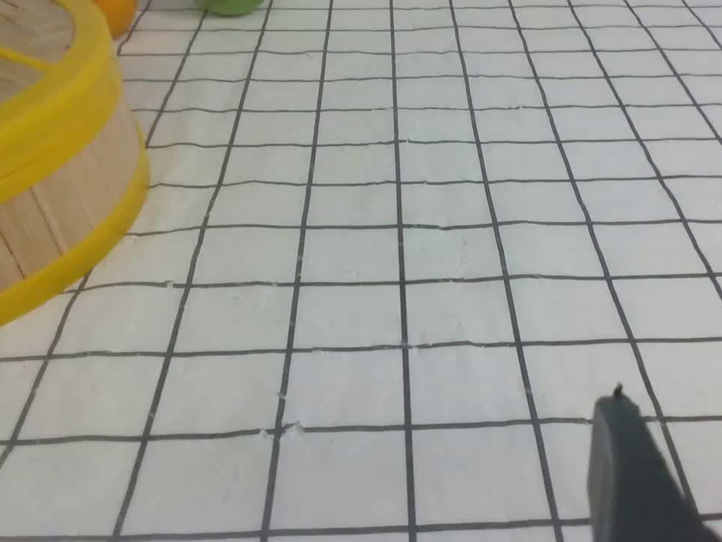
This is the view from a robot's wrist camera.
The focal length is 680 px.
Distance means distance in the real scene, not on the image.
Query: How far apart, point to point, are the spot at pixel (647, 338) and the spot at pixel (554, 340)?
Result: The distance from the spot at pixel (647, 338) to the spot at pixel (554, 340) is 3.9 cm.
Query: In this picture, how far from the camera is the spot at pixel (177, 53)?
Result: The distance from the camera to the spot at pixel (177, 53) is 50.8 cm.
Query: How long would a straight line from the spot at pixel (177, 53) to the spot at pixel (232, 27) be?
Result: The straight-line distance between the spot at pixel (177, 53) and the spot at pixel (232, 27) is 5.6 cm.
Query: Is the spot at pixel (483, 50) less than 110 cm from the camera? Write 1 for yes and 0 for no.
Result: 1
Query: Camera-to-spot at pixel (554, 340) range?
Result: The distance from the camera to the spot at pixel (554, 340) is 28.2 cm.
Query: What's the straight distance from the spot at pixel (483, 50) over to the spot at pixel (179, 266)?
Result: Measured in 3D, the distance from the spot at pixel (483, 50) to the spot at pixel (179, 266) is 28.6 cm.
Query: In this picture, how far from the camera is the spot at pixel (179, 266)?
Result: The depth of the spot at pixel (179, 266) is 33.1 cm.
